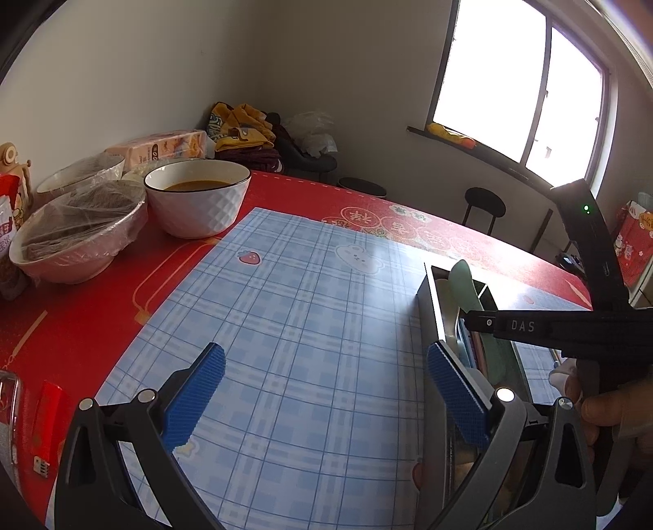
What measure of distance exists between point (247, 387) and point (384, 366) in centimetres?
11.0

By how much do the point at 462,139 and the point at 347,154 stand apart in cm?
58.7

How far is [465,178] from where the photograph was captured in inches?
42.87

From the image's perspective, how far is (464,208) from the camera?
1.171 m

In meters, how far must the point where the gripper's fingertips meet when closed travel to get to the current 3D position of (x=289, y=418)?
0.069

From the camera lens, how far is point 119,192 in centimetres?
21.4

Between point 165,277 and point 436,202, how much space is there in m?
1.270

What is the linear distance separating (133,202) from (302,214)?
0.259m

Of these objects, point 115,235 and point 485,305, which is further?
point 485,305

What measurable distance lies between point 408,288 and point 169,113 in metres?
0.772

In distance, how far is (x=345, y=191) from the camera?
1.771 ft

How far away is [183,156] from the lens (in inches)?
19.60

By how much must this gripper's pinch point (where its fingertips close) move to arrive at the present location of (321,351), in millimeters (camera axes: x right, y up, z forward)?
(-2, -30, 66)

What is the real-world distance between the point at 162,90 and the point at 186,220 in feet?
1.848

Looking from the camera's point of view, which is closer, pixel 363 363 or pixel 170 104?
pixel 363 363

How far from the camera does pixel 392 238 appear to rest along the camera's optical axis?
39.3 centimetres

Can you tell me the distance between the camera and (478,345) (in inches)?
7.53

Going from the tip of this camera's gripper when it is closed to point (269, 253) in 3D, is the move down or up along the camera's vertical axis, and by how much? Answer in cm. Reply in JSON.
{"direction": "up", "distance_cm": 5.5}

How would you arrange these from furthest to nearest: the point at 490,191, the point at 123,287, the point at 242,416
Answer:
the point at 490,191 → the point at 123,287 → the point at 242,416

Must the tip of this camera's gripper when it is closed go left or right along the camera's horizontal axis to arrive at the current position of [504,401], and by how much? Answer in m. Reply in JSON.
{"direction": "right", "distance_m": 0.058}

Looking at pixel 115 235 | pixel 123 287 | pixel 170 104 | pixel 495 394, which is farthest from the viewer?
pixel 170 104

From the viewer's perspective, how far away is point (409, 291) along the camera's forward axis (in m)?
0.286

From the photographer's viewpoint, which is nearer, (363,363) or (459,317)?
(363,363)

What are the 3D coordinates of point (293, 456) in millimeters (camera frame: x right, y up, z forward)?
(-19, -115, 124)

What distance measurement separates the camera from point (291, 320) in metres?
0.217

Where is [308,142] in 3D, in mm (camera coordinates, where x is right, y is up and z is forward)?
(-65, 522, 924)

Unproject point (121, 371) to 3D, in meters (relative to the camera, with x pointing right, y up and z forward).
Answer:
(-0.154, -0.076, 0.133)
